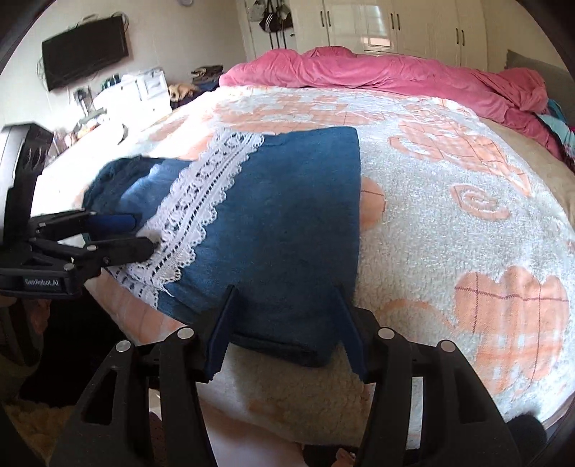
Estimate how far from the lens the spot at (267, 171) is. Roughly is fine. Answer in a sentence.
The depth of the spot at (267, 171) is 191 mm.
ok so the spot at (367, 326) and the spot at (169, 220), which one is further away from the camera in this shot
Answer in a sentence.
Given the spot at (367, 326) and the spot at (169, 220), the farther one from the lens is the spot at (169, 220).
How big is the depth gap between the spot at (439, 194) and the spot at (339, 329)? Roughly is fine. Answer in a sentence.
The depth gap between the spot at (339, 329) and the farther spot at (439, 194) is 73 mm.
Camera-to-spot at (258, 225) range? Roughly is fine. Answer in a sentence.
By my estimate, the spot at (258, 225) is 153 mm from the camera.
Work out how far the spot at (237, 263) is from the camera's viewpoint. Roughly is fine. Answer in a sentence.
The range from the camera to the spot at (237, 263) is 135 mm.
